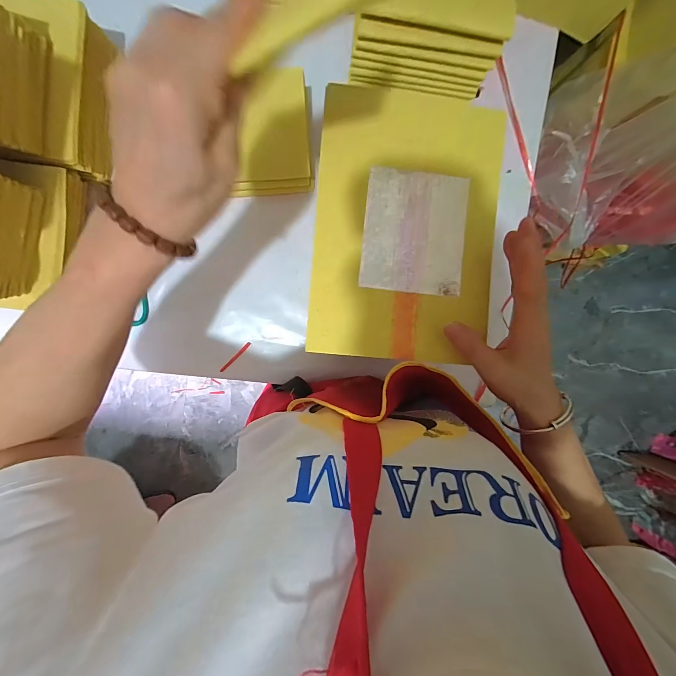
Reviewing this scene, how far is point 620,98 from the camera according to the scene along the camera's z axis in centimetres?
44.4

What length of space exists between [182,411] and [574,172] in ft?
4.629

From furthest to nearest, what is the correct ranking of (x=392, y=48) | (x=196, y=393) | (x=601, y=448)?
(x=601, y=448) → (x=196, y=393) → (x=392, y=48)

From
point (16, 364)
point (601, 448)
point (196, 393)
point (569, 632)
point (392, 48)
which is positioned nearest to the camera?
point (569, 632)

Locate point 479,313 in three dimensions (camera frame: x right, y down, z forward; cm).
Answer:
(12.5, -2.2, 28.4)

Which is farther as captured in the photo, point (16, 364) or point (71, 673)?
point (16, 364)

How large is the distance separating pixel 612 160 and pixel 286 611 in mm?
654

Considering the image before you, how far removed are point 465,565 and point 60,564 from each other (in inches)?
7.58

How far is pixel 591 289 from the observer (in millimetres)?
1385

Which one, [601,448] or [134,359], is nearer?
[134,359]

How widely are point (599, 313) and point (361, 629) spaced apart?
5.725ft

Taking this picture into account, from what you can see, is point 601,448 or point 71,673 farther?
point 601,448

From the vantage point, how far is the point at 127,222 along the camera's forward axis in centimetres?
16.4

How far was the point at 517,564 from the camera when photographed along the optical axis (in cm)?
16.0

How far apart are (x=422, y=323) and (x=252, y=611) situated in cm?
22.4

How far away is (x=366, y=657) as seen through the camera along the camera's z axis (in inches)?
4.66

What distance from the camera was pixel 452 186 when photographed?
11.10 inches

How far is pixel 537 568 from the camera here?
0.525 feet

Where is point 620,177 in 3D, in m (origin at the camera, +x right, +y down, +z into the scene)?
(0.414, -0.235, 0.471)

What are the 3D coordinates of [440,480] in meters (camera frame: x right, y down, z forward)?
(0.062, 0.086, 0.194)

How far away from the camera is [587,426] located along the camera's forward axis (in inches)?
60.44

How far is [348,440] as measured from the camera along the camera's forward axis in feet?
0.651

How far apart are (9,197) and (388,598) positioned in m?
0.471
